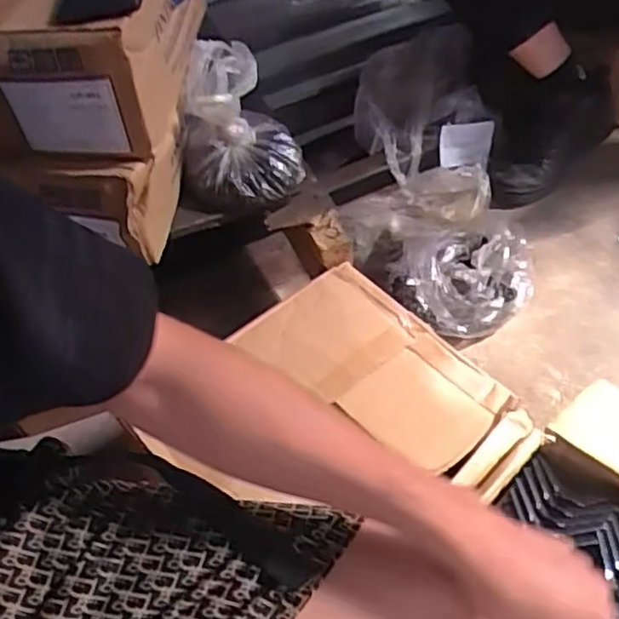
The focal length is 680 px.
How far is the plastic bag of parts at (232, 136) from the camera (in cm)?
78.8
